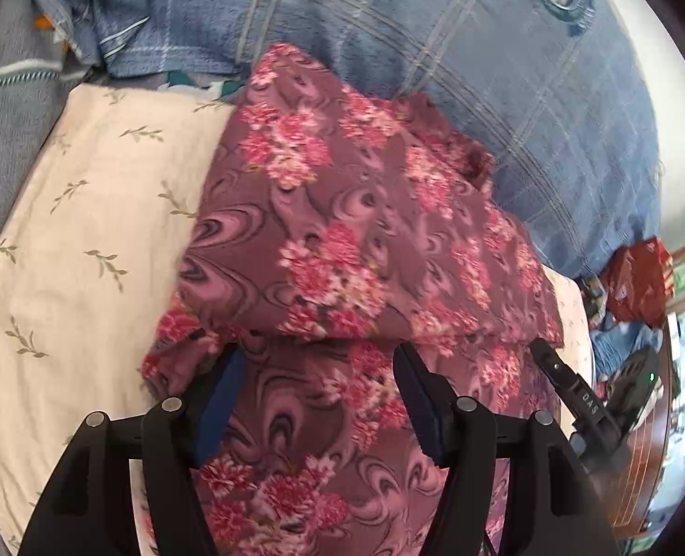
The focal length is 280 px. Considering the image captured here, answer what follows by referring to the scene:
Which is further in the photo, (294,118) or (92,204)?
(294,118)

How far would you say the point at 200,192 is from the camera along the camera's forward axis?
129 mm

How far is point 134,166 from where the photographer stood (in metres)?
0.114

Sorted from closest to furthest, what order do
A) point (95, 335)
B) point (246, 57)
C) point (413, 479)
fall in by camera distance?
1. point (95, 335)
2. point (413, 479)
3. point (246, 57)

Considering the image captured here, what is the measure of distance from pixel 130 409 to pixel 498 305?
0.875ft

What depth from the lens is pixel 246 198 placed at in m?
0.126

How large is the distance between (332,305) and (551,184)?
0.373 metres

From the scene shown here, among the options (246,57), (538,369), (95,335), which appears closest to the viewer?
(95,335)

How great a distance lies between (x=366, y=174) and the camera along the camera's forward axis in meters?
0.176

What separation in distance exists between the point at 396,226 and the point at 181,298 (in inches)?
5.10

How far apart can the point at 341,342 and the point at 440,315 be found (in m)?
0.072

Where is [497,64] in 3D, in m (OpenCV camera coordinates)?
(0.156, -0.206, 0.187)

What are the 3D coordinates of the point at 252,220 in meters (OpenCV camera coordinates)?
(-0.041, -0.026, 0.123)

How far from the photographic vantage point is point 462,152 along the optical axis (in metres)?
0.254

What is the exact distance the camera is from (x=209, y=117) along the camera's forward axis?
0.480 ft

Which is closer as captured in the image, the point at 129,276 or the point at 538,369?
the point at 129,276

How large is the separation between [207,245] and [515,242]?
312 millimetres

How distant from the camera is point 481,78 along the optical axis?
0.198 meters

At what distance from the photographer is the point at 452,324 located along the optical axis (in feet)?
0.579

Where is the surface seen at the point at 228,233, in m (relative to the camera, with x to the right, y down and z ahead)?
(-0.050, -0.019, 0.117)

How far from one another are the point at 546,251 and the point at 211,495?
0.541 m

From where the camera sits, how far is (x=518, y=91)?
208 mm

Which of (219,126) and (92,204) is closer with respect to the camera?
(92,204)
